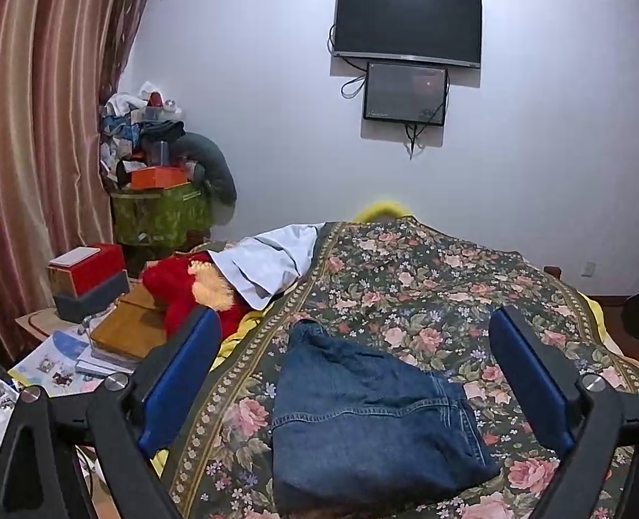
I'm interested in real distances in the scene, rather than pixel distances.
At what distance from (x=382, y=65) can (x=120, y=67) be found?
162.9 cm

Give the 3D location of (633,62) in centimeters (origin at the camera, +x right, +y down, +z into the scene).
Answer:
(181.3, -108.2, 113.6)

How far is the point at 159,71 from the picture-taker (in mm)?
1785

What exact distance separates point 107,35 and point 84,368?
1.898 metres

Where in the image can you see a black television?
(408, 22)

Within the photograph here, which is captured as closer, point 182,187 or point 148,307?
point 148,307

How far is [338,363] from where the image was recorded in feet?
1.602

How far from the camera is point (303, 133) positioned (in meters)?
1.755

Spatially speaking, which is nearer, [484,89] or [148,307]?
[148,307]

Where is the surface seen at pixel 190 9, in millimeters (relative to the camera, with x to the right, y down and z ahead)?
(-844, -1473, 1618)

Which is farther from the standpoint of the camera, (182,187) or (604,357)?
(182,187)

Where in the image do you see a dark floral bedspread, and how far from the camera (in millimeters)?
[445, 296], 745 millimeters

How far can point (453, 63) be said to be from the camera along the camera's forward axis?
1402 mm

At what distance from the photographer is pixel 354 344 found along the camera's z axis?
19.68 inches

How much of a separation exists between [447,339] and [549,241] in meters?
1.490

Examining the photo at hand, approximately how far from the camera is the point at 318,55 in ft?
5.202

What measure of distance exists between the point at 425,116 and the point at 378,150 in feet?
0.989

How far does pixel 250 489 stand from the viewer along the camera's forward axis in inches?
14.66

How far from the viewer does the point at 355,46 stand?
147.8cm

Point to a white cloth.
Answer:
(269,260)

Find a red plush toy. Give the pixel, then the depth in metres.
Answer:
[190,294], 0.732 metres
